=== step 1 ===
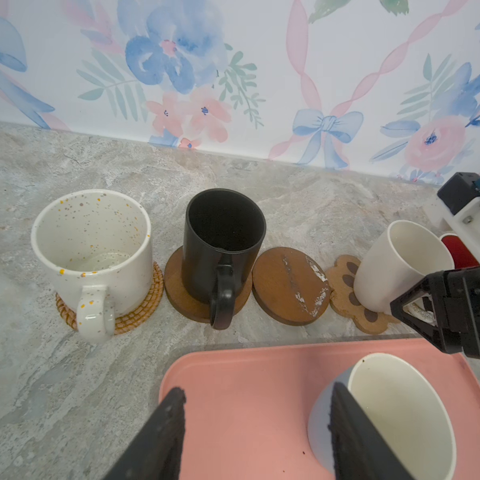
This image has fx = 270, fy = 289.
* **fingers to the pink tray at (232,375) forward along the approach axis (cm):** 13
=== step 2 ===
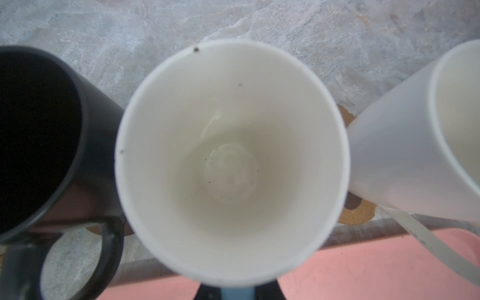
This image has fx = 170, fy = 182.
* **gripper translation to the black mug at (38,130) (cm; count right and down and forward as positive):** [-13, -5, 4]
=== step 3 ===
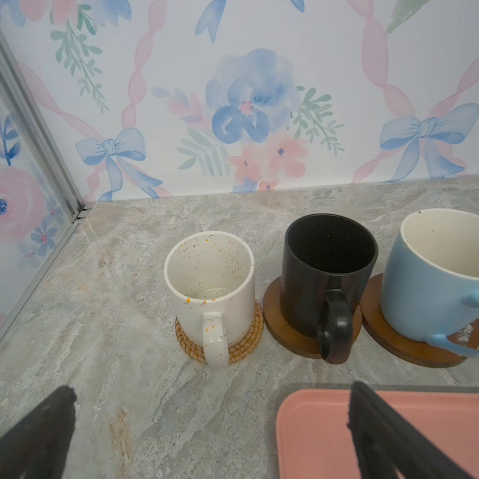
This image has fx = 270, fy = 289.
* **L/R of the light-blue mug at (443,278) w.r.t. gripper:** right
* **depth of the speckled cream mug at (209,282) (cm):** 34
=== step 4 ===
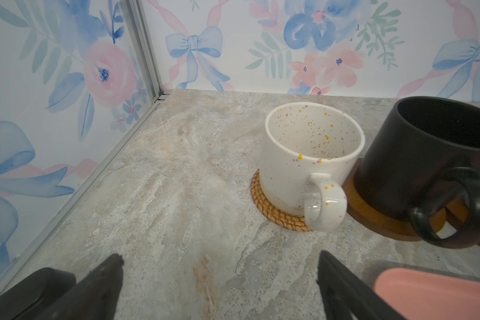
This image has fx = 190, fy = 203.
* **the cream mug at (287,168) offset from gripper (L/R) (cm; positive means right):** 6
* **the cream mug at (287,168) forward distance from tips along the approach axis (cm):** 9
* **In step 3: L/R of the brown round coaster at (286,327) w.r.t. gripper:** right
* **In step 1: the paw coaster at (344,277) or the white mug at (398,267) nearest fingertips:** white mug
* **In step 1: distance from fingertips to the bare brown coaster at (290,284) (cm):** 26
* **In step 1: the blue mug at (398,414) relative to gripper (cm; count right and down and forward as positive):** [12, 14, 8]
